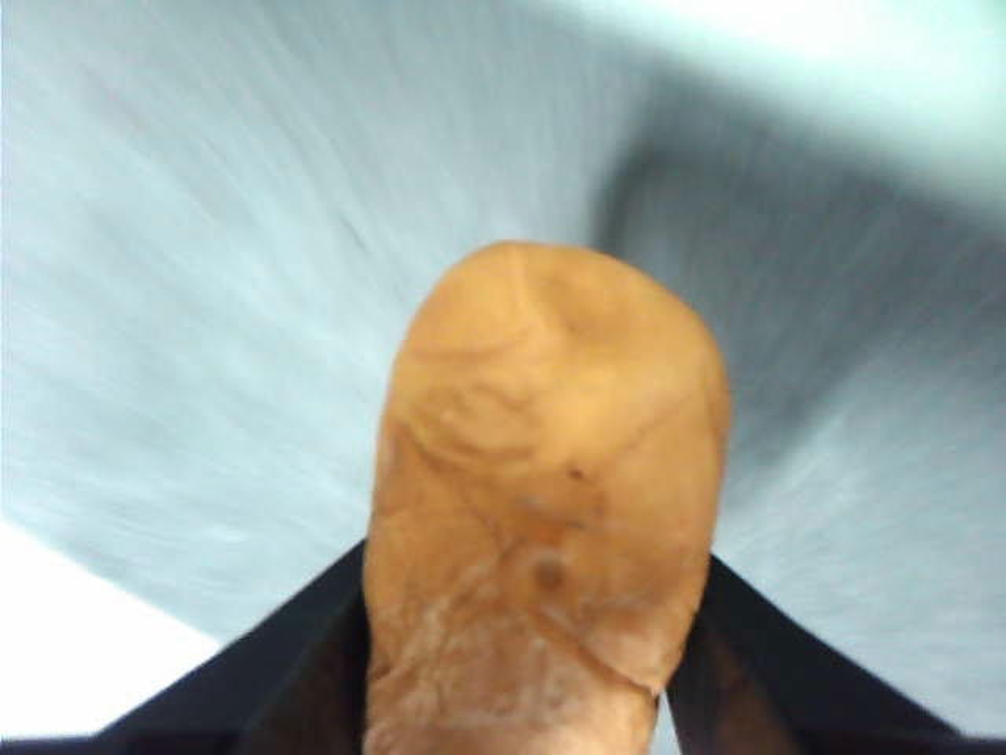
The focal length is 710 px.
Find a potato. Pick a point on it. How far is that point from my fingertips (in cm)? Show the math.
Where the fingertips would meet: pixel (521, 545), depth ≈ 12.3 cm
Potato: pixel (543, 504), depth ≈ 8.7 cm
Forward = object depth − fingertip depth = 8.7 − 12.3 = -3.6 cm
Right of the fingertips ≈ 0.2 cm
Down from the fingertips ≈ -1.4 cm
Straight-line distance = √(forward² + right² + down²) = √((-3.6)² + 0.2² + (-1.4)²) = 3.9 cm
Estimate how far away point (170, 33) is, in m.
0.18
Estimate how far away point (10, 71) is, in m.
0.19
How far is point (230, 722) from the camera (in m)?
0.07
